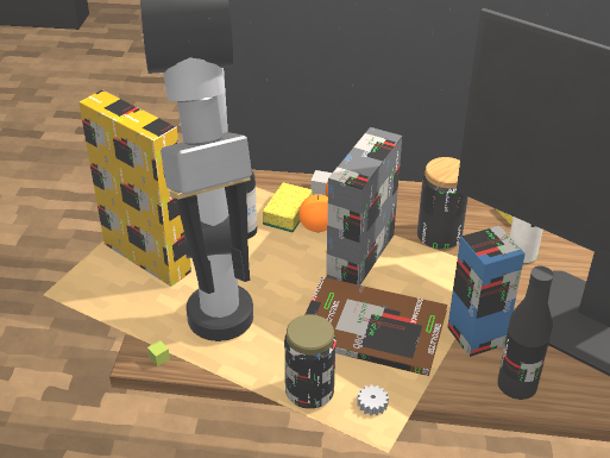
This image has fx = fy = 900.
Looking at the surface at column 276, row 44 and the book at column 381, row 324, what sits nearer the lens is the book at column 381, row 324.
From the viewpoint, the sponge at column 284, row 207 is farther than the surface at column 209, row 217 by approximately 0.35 m.
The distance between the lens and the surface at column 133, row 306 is 1.52 m.
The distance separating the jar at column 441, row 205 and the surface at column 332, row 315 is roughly 0.28 m.
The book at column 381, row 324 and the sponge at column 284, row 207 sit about 0.32 m from each other.
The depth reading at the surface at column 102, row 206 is 1.57 m.
